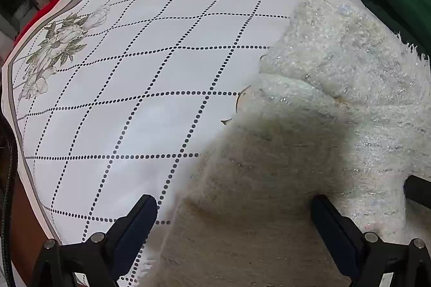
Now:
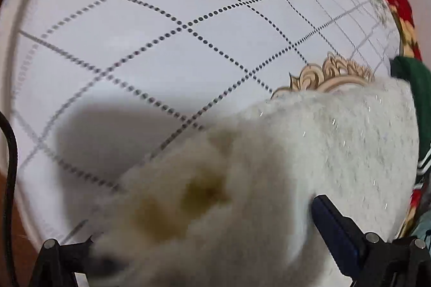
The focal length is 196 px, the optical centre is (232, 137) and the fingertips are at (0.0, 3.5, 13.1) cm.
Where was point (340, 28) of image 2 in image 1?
[266, 15]
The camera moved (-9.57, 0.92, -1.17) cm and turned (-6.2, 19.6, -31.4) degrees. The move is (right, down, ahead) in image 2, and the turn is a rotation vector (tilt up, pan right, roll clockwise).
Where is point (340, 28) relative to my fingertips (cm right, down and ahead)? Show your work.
In image 1: (266, 15)
Lens distortion: too large to triangulate
Depth ≈ 20.5 cm
Right of the camera ≈ 14.6 cm
Down from the camera ≈ -14.8 cm
Offset = (right, down, depth) − fingertips = (14.6, -14.8, 20.5) − (0.0, 3.5, 13.1) = (14.6, -18.3, 7.4) cm
Between the fingers? no
